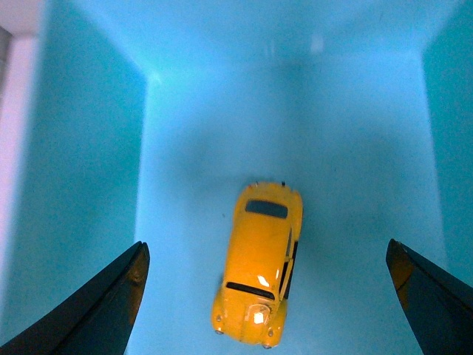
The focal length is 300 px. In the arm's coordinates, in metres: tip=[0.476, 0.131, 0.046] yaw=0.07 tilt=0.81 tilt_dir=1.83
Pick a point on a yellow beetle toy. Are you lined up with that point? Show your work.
Yellow beetle toy: at (259, 262)
Going straight down, the gripper lands at: (273, 252)
Offset right in the image ≈ -0.008 m
Offset up in the image ≈ -0.006 m
Image right, in the arm's axes = (cos(yaw), sin(yaw)) = (cos(0.07), sin(0.07)) = (0.998, 0.070)
Image up, in the arm's axes = (-sin(yaw), cos(yaw)) = (-0.070, 0.998)
Move = offset right * image right + offset up * image up = -0.008 * (0.998, 0.070) + (-0.006) * (-0.070, 0.998) = (-0.008, -0.007) m
Target = tip + move = (0.476, 0.131) + (-0.008, -0.007) = (0.468, 0.124) m
Length of the move = sqrt((-0.008)^2 + (-0.007)^2) = 0.011 m
Lined up (within 0.02 m)? 0.011 < 0.02, so yes
